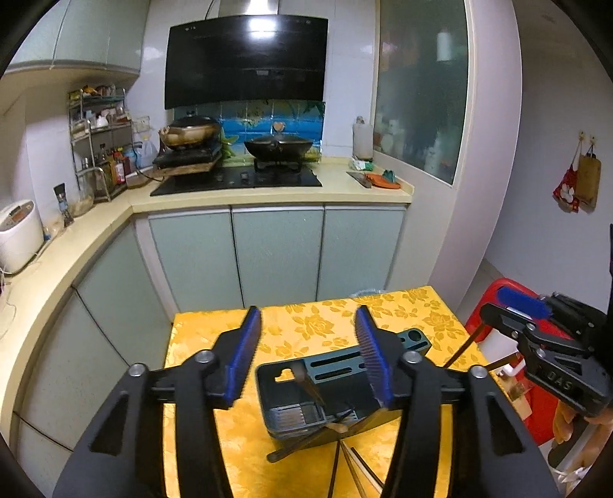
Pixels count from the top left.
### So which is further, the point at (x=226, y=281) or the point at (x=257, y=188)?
The point at (x=226, y=281).

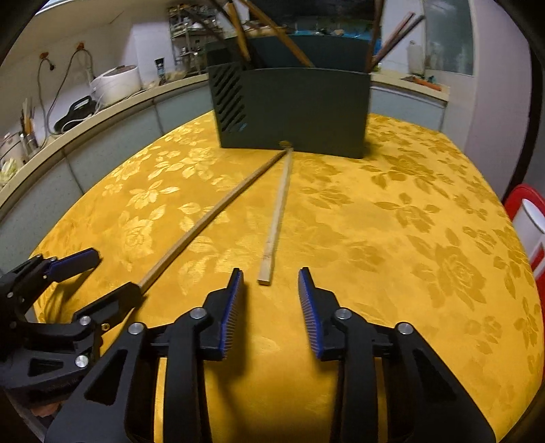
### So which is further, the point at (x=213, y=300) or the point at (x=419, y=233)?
The point at (x=419, y=233).

